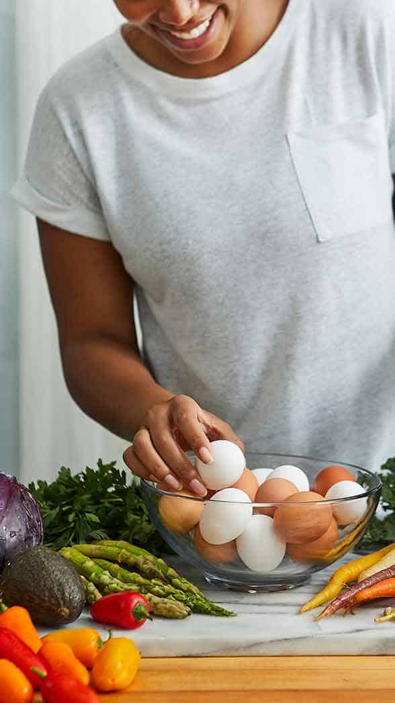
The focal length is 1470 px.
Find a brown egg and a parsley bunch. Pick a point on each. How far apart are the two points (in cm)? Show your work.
Brown egg: at (302, 518), depth: about 132.9 cm
Parsley bunch: at (95, 509), depth: about 149.7 cm
Offset in the image plane: about 19.9 cm
Depth offset = 149.7 - 132.9 = 16.8 cm
Straight-line distance = sqrt(offset in the image plane^2 + depth offset^2) = sqrt(19.9^2 + 16.8^2) = 26.0 cm
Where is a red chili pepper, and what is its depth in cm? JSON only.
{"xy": [121, 610], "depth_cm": 130.4}
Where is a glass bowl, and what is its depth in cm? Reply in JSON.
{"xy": [289, 565], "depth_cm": 136.5}
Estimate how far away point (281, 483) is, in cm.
138.9
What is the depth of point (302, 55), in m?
1.698
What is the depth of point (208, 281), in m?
1.702
